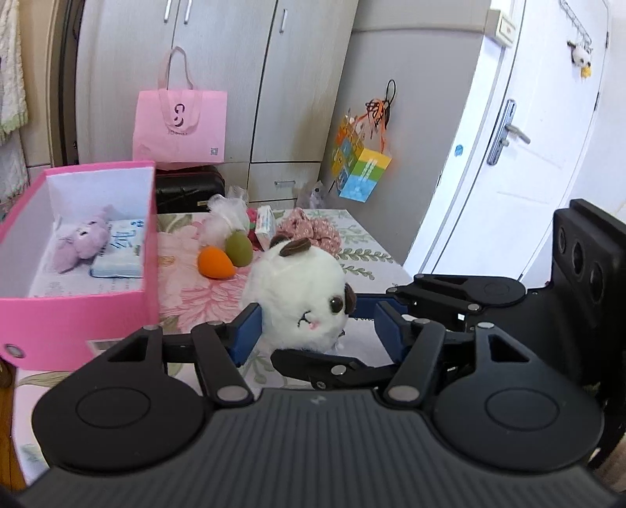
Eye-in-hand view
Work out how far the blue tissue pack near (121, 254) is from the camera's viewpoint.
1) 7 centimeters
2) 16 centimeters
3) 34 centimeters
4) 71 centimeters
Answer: 3) 34 centimeters
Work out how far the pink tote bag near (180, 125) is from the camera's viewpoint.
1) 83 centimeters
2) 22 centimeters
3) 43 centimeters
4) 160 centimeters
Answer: 1) 83 centimeters
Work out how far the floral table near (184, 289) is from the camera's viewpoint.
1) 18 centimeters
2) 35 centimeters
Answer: 2) 35 centimeters
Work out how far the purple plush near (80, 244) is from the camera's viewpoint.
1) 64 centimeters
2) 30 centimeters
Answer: 2) 30 centimeters
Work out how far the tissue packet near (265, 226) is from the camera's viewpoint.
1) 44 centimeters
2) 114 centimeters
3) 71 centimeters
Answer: 1) 44 centimeters
